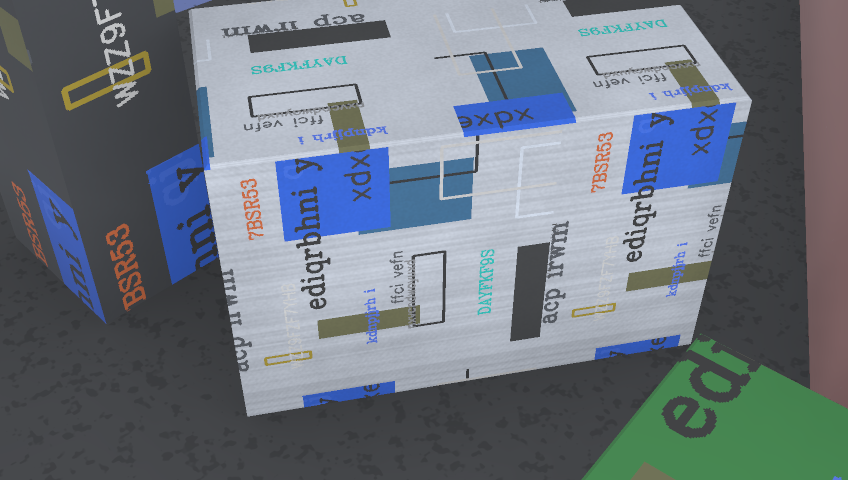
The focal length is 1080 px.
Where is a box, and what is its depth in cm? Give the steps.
Pixel: (457, 186)
Edges: (212, 214), (744, 127)
Span in pixels = √((744 - 212)² + (214 - 127)²) = 539 px
True span ≈ 11.7 cm
Depth = focal length × true span / span in pixels = 1080 × 11.7 / 539 = 23.4 cm
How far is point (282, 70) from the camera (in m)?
0.240
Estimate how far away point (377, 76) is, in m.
0.239
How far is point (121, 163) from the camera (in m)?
0.268
